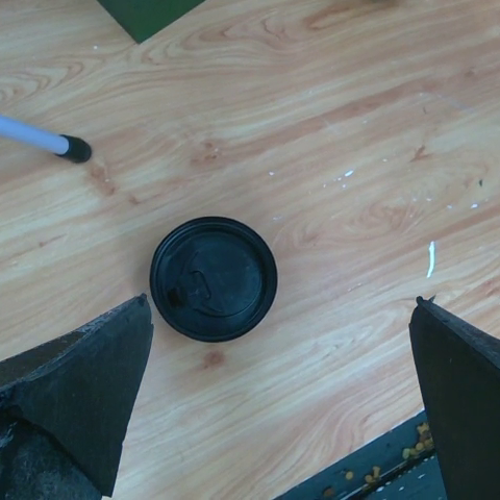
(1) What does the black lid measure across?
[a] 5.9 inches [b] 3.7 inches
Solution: b
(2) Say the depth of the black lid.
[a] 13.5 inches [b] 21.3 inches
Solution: a
